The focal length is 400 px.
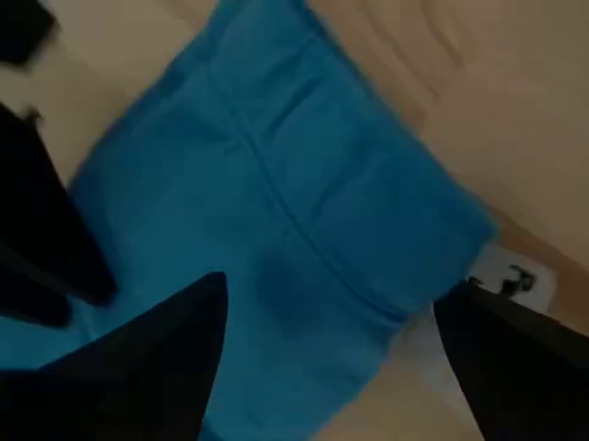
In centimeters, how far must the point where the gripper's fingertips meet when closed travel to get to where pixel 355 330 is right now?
3.6

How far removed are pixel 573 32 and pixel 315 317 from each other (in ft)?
0.400

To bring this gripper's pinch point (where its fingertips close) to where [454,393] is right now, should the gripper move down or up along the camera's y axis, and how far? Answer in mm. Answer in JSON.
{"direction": "down", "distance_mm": 37}

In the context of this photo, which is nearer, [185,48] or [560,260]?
[560,260]

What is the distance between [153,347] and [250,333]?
3.59 inches

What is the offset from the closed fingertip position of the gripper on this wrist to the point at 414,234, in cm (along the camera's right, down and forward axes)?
(2.7, -1.6, 2.2)

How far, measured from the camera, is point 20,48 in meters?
0.123

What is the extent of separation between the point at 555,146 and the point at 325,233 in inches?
3.02

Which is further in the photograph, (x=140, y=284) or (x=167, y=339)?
(x=140, y=284)

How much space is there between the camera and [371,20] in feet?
0.455

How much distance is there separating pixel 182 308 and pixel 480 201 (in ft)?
0.318

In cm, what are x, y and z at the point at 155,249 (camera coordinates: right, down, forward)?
(-5.9, 1.2, 17.1)

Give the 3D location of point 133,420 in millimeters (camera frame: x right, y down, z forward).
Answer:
(-23, 29, 58)

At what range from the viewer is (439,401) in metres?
0.131

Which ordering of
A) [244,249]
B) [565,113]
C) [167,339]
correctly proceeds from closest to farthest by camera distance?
1. [167,339]
2. [565,113]
3. [244,249]

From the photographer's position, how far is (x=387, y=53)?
0.137 m

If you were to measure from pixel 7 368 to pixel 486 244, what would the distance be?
23.3 cm

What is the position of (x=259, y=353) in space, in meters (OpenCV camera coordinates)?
(-0.013, 0.051, 0.152)

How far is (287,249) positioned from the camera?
0.147 metres

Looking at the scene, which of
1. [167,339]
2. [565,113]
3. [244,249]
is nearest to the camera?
[167,339]

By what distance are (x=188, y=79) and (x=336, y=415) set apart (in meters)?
0.143

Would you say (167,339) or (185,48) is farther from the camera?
(185,48)

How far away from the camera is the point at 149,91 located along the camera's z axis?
0.563 ft

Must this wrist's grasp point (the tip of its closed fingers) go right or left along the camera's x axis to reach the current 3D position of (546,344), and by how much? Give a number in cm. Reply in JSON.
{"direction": "right", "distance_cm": 3.0}

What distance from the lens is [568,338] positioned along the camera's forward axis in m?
0.068

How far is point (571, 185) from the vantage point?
0.116 metres

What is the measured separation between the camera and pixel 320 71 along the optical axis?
141 mm
